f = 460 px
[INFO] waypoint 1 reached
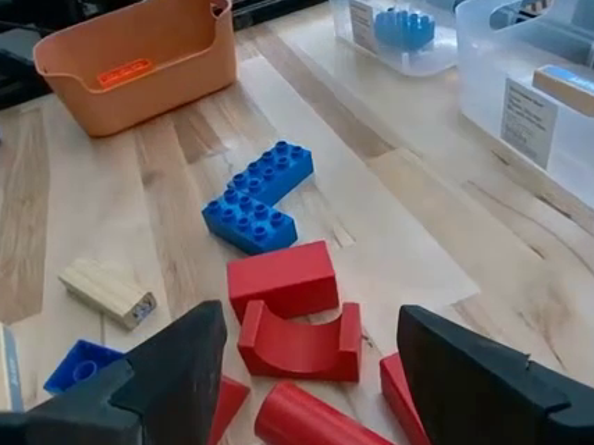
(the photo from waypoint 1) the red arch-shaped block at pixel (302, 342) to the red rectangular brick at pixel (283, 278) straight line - 3.6 centimeters
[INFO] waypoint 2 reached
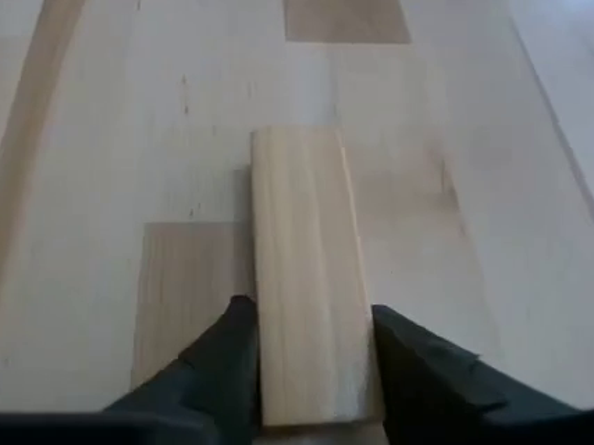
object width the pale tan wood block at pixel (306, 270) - 2.4 centimeters
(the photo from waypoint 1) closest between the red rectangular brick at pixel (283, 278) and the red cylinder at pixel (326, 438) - the red cylinder
